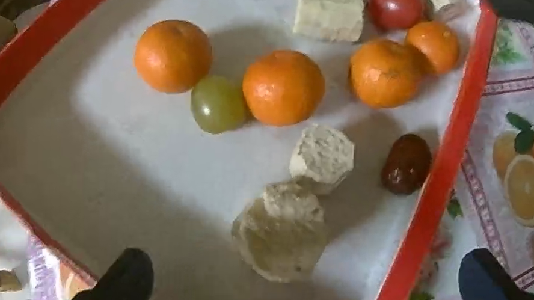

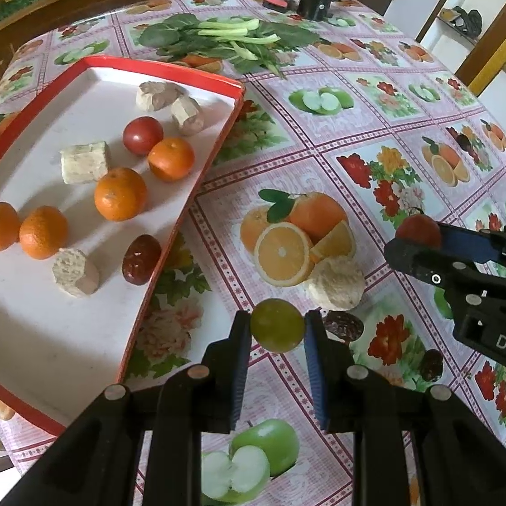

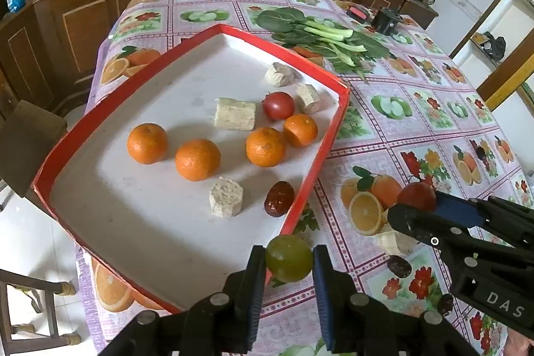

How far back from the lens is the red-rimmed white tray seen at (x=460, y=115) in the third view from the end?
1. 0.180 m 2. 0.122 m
1
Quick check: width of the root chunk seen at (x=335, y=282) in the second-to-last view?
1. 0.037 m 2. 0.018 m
1
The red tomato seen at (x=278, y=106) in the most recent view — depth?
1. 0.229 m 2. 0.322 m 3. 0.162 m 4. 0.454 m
1
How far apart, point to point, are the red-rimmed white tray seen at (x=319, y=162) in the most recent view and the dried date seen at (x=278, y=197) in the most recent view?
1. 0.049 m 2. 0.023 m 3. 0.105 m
1
